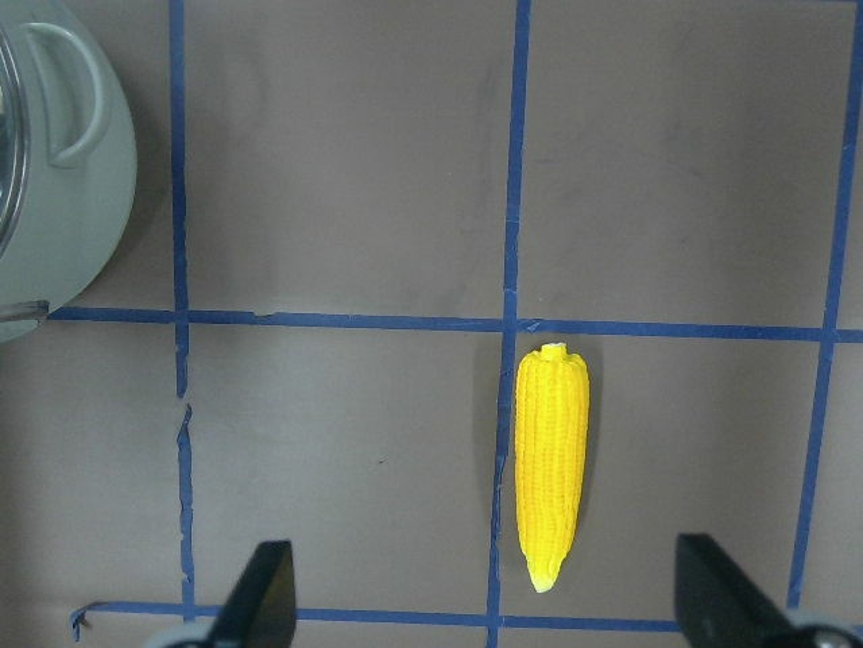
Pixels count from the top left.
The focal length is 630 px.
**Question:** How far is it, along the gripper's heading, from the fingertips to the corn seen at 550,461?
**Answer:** 0.264 m

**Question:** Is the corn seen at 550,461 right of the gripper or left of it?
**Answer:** Right

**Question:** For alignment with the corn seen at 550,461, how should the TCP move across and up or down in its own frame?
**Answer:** Right 0.065 m, down 0.062 m

